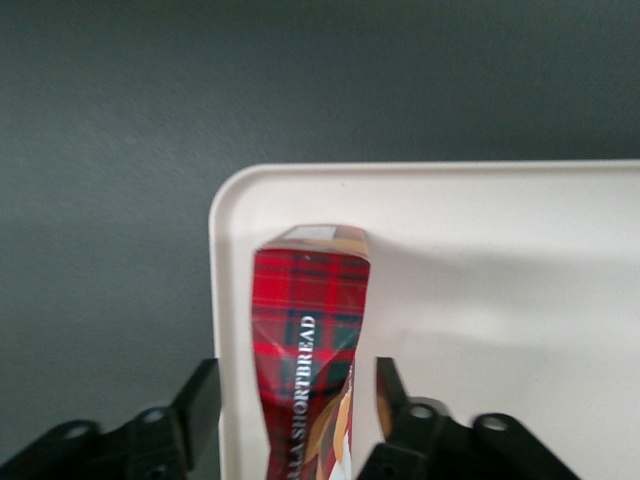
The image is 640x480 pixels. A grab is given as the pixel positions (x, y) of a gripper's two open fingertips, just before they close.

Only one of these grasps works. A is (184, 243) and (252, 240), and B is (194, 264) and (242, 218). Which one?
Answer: A

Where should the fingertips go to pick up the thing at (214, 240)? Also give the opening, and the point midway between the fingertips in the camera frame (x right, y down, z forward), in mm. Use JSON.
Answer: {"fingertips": [[194, 261], [242, 268]], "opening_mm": 29, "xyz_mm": [-62, 12, 229]}

